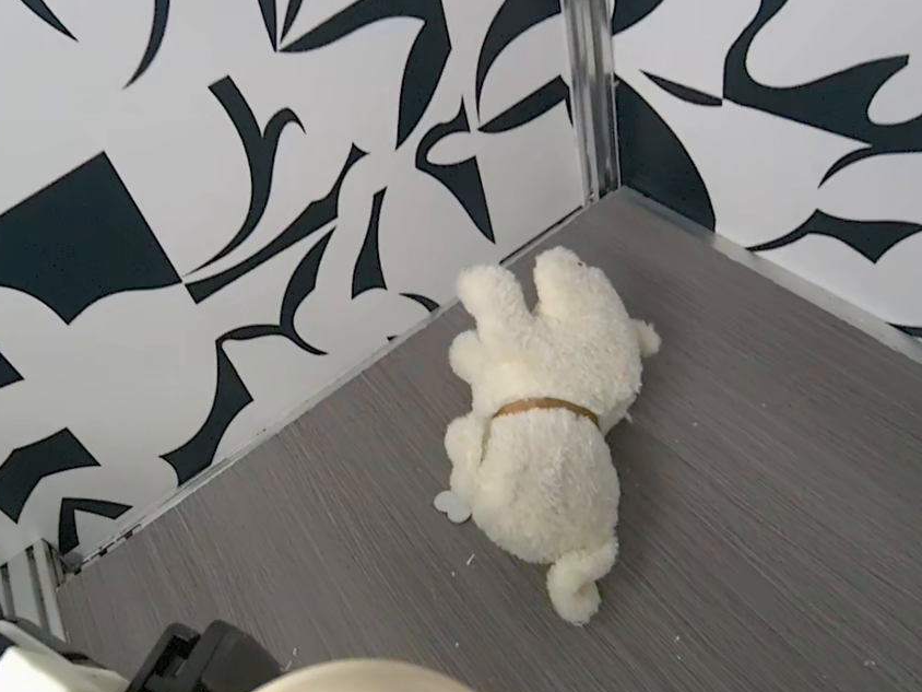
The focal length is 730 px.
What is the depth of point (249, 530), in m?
0.693
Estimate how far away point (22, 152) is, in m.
0.569
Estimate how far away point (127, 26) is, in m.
0.559
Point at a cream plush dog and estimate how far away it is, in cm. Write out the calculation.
Position in the image: (551, 361)
Edges: (510, 552), (571, 251)
Apparent span = sqrt((571 - 510)^2 + (552 - 251)^2) = 307 px
Physical span: about 23.5 cm
Distance from the camera = focal length * physical span / apparent span = 730 * 23.5 / 307 = 55.9 cm
